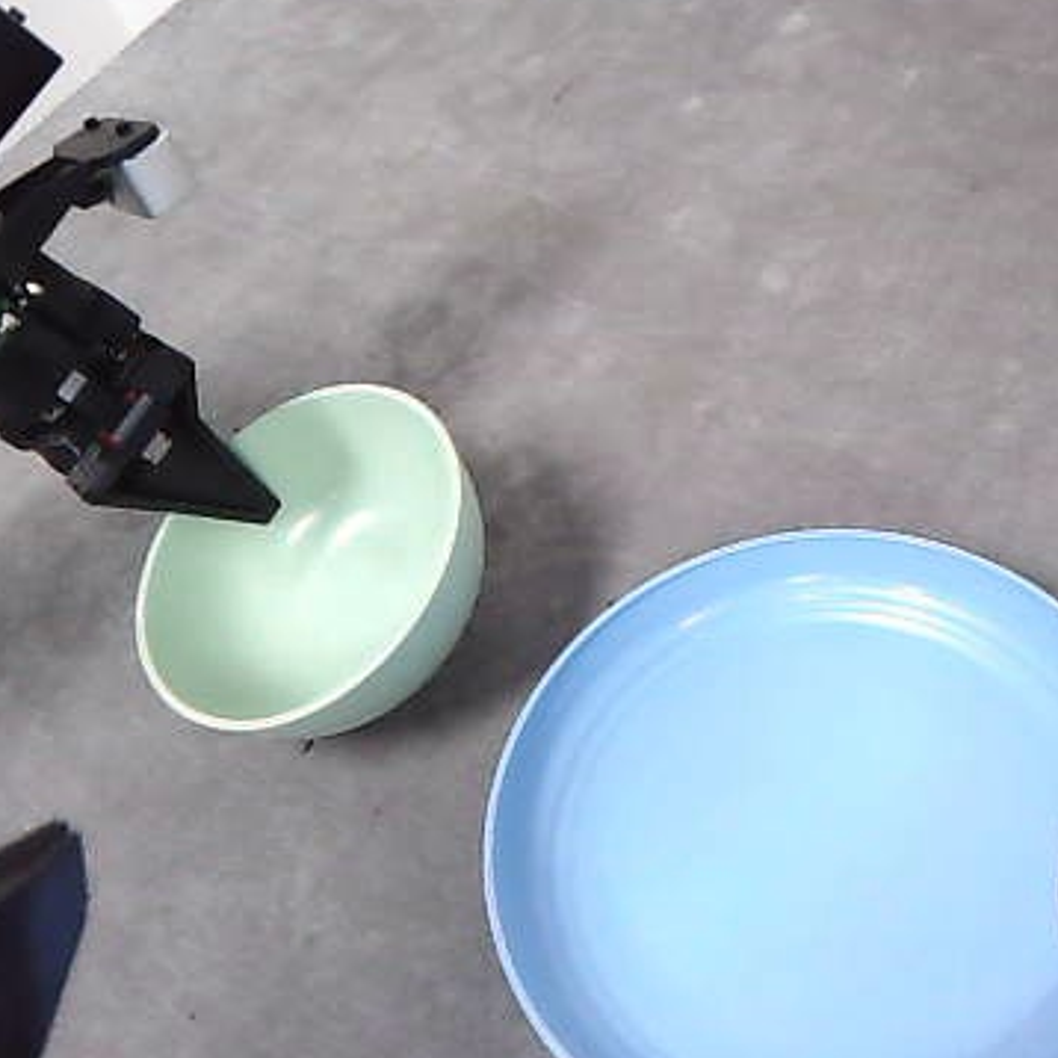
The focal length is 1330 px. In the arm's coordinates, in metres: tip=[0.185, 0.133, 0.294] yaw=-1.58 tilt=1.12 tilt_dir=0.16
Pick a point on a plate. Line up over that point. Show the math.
Plate: pixel (831, 846)
Going straight down, the gripper lands: below the image
Error right in the image ≈ -0.008 m
Error up in the image ≈ 0.138 m
Image right, in the arm's axes = (cos(yaw), sin(yaw)) = (cos(-1.58), sin(-1.58)) = (-0.009, -1.000)
Image up, in the arm's axes = (-sin(yaw), cos(yaw)) = (1.000, -0.009)
Move = error right × image right + error up × image up = -0.008 × (-0.009, -1.000) + 0.138 × (1.000, -0.009) = (0.138, 0.007) m
Goal = tip + move = (0.185, 0.133) + (0.138, 0.007) = (0.323, 0.140) m
Length of the move = √(0.138² + 0.007²) = 0.138 m
Already lined up (within 0.02 m)? 0.138 ≥ 0.02, so no
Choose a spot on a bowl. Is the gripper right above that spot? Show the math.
Bowl: pixel (347, 562)
Going straight down, the gripper lands: below the image
Error right in the image ≈ -0.177 m
Error up in the image ≈ 0.276 m
Image right, in the arm's axes = (cos(yaw), sin(yaw)) = (cos(-1.58), sin(-1.58)) = (-0.009, -1.000)
Image up, in the arm's axes = (-sin(yaw), cos(yaw)) = (1.000, -0.009)
Move = error right × image right + error up × image up = -0.177 × (-0.009, -1.000) + 0.276 × (1.000, -0.009) = (0.278, 0.175) m
Goal = tip + move = (0.185, 0.133) + (0.278, 0.175) = (0.463, 0.308) m
Length of the move = √(0.278² + 0.175²) = 0.328 m
Lined up (within 0.02 m)? 0.328 ≥ 0.02, so no
